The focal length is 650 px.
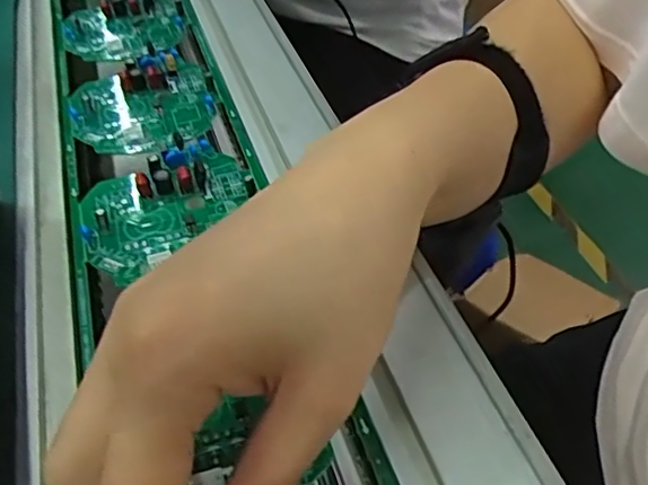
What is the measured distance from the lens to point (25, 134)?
1.115ft

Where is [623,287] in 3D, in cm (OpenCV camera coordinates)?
(45.0, 6.7, 97.1)

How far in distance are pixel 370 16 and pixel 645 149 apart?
45.5 centimetres

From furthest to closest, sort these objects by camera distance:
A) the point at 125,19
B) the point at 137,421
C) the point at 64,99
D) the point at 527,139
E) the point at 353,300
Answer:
1. the point at 125,19
2. the point at 64,99
3. the point at 527,139
4. the point at 353,300
5. the point at 137,421

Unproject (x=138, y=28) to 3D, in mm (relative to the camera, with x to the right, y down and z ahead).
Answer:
(-125, -144, 434)

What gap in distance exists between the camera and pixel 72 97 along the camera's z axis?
378 mm

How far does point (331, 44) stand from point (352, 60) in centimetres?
3.0

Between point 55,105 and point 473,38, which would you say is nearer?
point 473,38

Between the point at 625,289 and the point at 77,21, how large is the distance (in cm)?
85.0

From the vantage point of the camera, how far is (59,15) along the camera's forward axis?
0.46m

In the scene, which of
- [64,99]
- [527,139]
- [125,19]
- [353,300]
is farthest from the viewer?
[125,19]

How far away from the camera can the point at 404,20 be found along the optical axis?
711 mm

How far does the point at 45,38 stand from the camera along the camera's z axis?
1.430 feet

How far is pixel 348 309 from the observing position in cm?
17.5

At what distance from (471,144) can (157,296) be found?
0.450 ft

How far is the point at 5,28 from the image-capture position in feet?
1.38

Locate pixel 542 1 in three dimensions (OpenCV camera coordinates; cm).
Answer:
(10.9, -12.0, 32.2)

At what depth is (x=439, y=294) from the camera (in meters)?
0.24

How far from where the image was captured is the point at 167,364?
0.15 meters

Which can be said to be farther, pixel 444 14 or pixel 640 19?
pixel 444 14

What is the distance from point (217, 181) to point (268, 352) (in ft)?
0.57

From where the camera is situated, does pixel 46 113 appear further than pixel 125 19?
No

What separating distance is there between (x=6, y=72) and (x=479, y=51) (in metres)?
0.28
